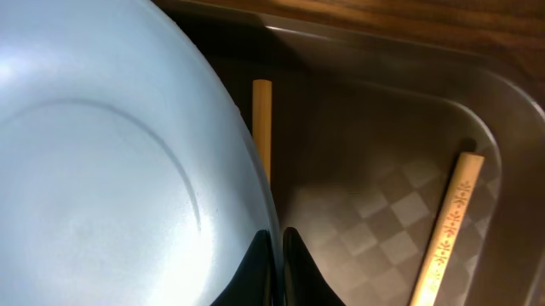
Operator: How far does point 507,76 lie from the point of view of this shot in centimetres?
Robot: 10.1 centimeters
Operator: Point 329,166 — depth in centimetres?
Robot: 11.5 centimeters
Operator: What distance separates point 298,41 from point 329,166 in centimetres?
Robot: 5.1 centimeters
